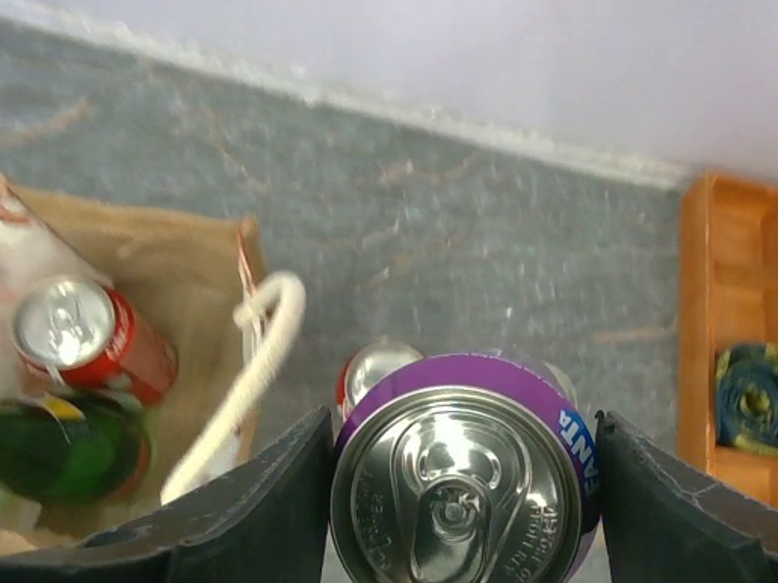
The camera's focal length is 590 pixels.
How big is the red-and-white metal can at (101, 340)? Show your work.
Real size ≈ 11.1 cm
Edges: (16, 312), (178, 366)
Size in pixels = sqrt((178 - 16)^2 + (366 - 312)^2) = 171 px
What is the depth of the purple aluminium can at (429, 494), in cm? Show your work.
Real size ≈ 5.9 cm
Edges: (332, 498), (597, 488)
Size in pixels = sqrt((597 - 332)^2 + (498 - 488)^2) = 265 px
Distance = focal length * real size / size in pixels = 590 * 5.9 / 265 = 13.1 cm
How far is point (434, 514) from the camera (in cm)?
12.7
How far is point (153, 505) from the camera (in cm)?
41.8
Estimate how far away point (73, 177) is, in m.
0.47
